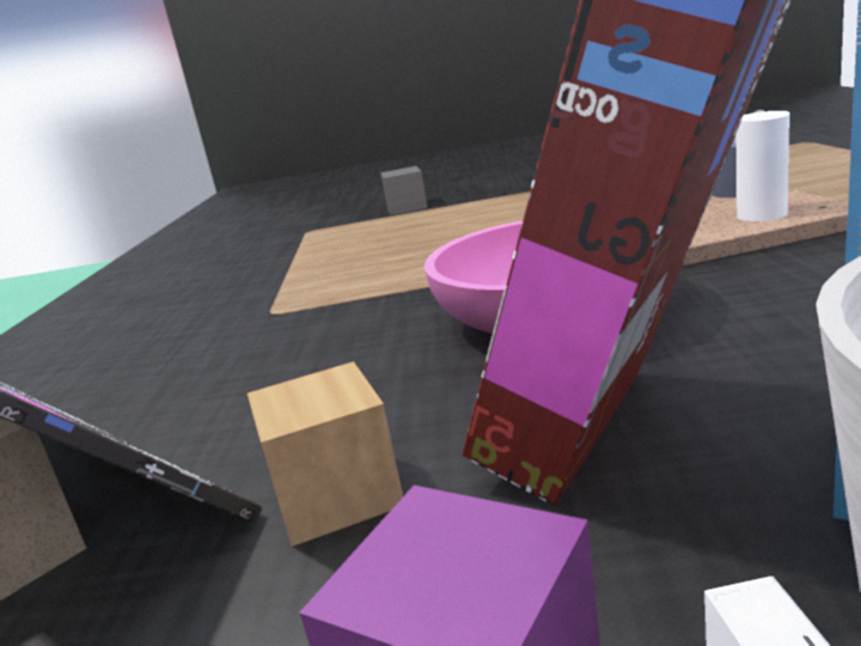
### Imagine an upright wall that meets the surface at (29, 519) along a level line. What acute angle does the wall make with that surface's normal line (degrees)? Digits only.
90

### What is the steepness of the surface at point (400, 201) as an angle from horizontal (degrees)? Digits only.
90

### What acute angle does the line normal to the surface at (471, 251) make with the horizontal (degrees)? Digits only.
9

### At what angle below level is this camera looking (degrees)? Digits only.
21

